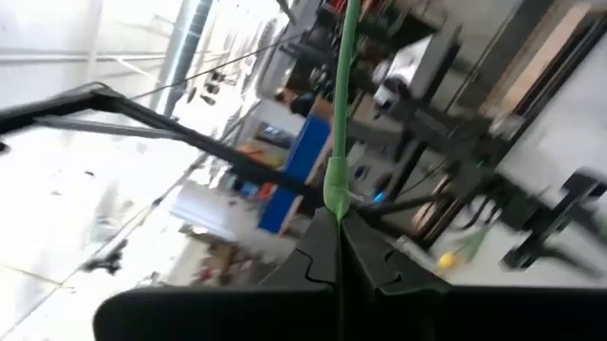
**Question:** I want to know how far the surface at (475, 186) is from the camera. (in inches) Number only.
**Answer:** 19.0

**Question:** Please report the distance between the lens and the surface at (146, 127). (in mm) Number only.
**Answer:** 814

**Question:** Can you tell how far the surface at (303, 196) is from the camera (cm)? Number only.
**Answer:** 87.5

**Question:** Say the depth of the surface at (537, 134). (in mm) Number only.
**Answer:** 767

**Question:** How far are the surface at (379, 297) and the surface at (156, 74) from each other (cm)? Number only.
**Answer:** 404.6

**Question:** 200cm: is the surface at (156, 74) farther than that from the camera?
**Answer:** Yes.

